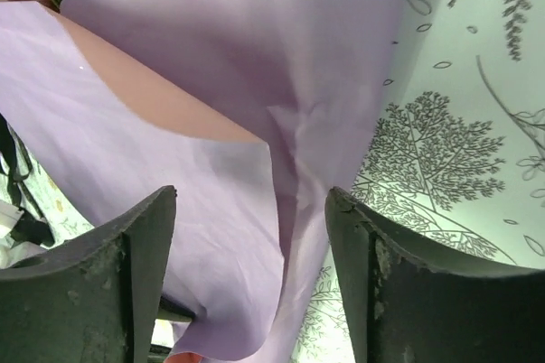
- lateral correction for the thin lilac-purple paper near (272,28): 0.011 m to the right.
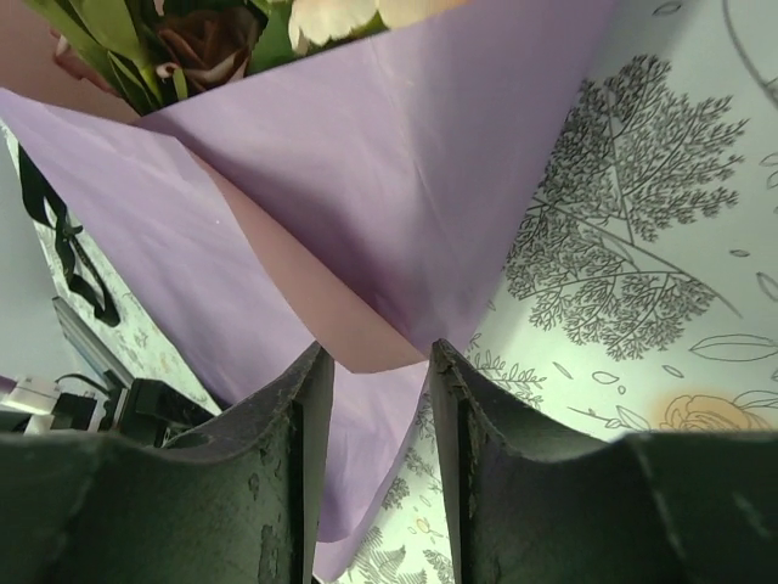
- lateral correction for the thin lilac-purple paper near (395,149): 0.005 m to the right.
